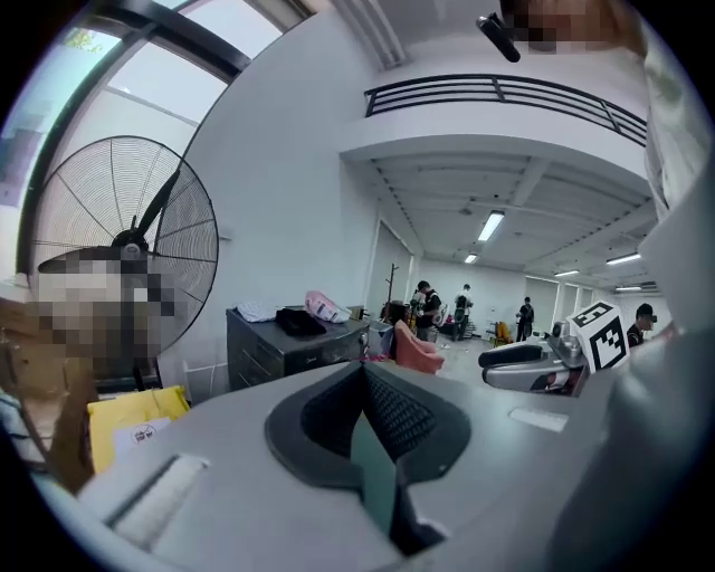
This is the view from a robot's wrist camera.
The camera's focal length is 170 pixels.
What's the depth of the washing machine @ (293, 349) in this frame? Report lengths in cm. Roughly is fine. Say it as you would aloud. Answer: forty-seven centimetres
Estimate the distance that separates the spot at (221, 165) and the washing machine @ (293, 349). Report lengths in cm. Roughly is fine. Say it as you would aloud. Answer: one hundred six centimetres
Tell me whether the spot at (221, 165) is closer to the camera than the spot at (491, 274). Answer: yes
Say which is nearer to the lens: the spot at (381, 179) or the spot at (254, 241). Answer: the spot at (254, 241)
The spot at (404, 179) is how far from the camera? Report lengths in cm. Roughly is fine. Say it as you would aloud. Answer: two hundred twelve centimetres
Between the spot at (491, 274) and the spot at (381, 179), how far is it? Report lengths in cm. Roughly is fine. Say it as you would aloud. Answer: four hundred fifty-eight centimetres
I need to know: is the spot at (423, 193) over 560 centimetres from the camera? Answer: no
If you measured straight from the spot at (423, 193) to the spot at (404, 179) with a ruler, what would you get? Report lengths in cm. Roughly is fine. Say it as you would aloud. Answer: forty-five centimetres
